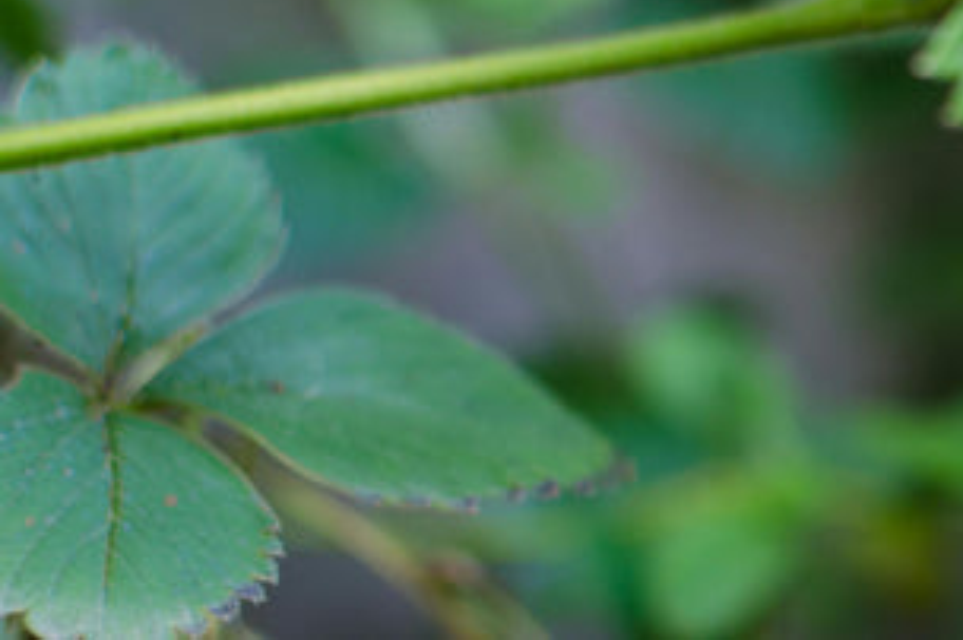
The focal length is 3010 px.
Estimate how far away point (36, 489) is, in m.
0.333
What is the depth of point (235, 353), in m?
0.366
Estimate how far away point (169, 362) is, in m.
0.362
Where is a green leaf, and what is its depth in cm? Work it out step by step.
Position in the image: (384, 403)
Edges: (188, 353), (606, 460)
Size in the image = √((606 − 188)² + (460 − 353)²) = 431 px
True size ≈ 5.3 cm
Depth = focal length × true size ÷ size in the image = 3010 × 5.3 ÷ 431 = 37.0 cm
